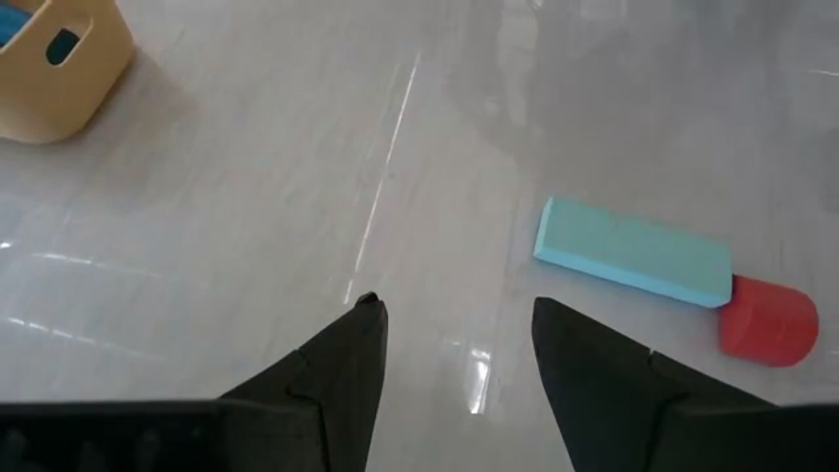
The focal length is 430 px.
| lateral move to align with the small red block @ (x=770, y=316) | 144 mm to the right |
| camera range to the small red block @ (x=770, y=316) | 186 mm |
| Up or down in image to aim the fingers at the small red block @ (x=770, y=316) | down |
